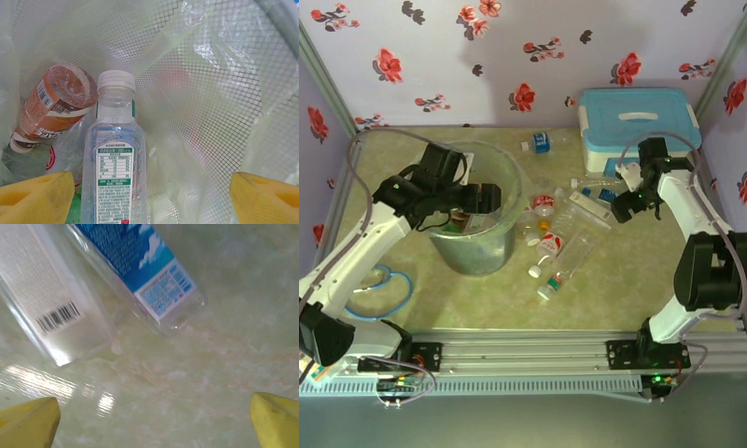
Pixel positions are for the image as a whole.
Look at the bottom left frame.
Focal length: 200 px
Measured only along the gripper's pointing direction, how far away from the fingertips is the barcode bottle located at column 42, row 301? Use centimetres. 5.5 cm.
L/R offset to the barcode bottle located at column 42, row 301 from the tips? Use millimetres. 73 mm left.
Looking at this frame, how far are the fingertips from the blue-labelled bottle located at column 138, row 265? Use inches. 3.6 in.
